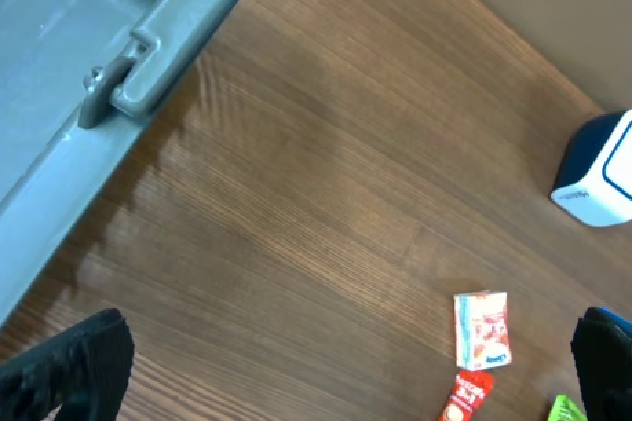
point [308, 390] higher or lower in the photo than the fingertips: Lower.
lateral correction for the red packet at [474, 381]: Right.
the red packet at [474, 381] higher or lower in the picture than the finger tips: Lower.
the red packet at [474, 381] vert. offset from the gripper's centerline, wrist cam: 0.313 m down.
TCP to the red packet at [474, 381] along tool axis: 0.241 m.
